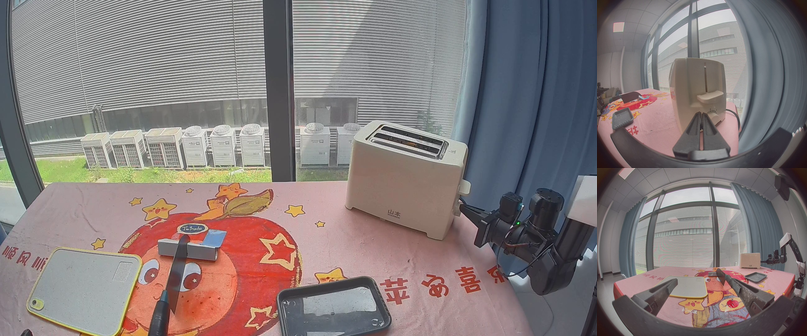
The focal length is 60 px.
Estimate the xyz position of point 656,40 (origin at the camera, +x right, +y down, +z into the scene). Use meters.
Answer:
(-1.426, -1.364, 1.214)

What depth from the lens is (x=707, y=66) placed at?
10.7 cm

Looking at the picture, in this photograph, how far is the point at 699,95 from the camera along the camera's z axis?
0.10 metres

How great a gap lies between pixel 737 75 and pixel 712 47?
38.7 centimetres

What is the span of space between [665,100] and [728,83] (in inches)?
21.58

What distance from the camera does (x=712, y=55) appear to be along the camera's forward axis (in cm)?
55.4

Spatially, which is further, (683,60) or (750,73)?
(750,73)

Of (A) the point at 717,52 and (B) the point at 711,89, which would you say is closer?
(B) the point at 711,89

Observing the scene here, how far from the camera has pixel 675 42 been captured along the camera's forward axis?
0.82 meters

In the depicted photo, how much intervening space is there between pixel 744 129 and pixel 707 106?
0.53 metres

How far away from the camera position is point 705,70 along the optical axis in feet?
0.35

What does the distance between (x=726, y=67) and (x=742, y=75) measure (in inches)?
6.50

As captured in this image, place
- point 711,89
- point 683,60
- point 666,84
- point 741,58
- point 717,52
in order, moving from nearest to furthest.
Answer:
point 683,60, point 711,89, point 741,58, point 717,52, point 666,84

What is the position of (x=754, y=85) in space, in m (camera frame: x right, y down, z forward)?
(0.335, 0.009, 0.283)

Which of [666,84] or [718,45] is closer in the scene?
[718,45]

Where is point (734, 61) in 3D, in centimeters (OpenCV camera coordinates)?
(30.1, -20.7, 46.7)

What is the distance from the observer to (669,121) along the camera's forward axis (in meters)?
0.14

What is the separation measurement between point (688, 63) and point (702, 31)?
0.77m

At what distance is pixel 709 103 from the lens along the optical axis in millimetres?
106

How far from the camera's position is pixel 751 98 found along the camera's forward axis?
0.994 feet

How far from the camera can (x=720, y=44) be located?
489 mm

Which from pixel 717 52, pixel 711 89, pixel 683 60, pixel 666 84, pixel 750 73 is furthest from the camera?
pixel 666 84

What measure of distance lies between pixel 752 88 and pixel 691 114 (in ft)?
1.33
